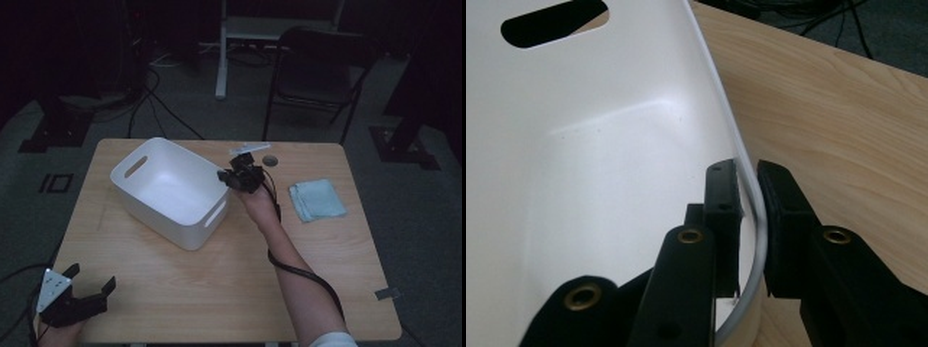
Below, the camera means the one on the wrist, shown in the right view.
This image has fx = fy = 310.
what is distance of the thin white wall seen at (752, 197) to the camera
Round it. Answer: I'd say 9 cm.
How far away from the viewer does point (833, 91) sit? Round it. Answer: Close to 29 cm.
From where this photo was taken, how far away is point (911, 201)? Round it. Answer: I'd estimate 22 cm.
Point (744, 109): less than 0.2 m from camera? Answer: no
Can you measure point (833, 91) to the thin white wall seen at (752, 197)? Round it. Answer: Looks like 24 cm.
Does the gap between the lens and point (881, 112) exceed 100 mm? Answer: yes
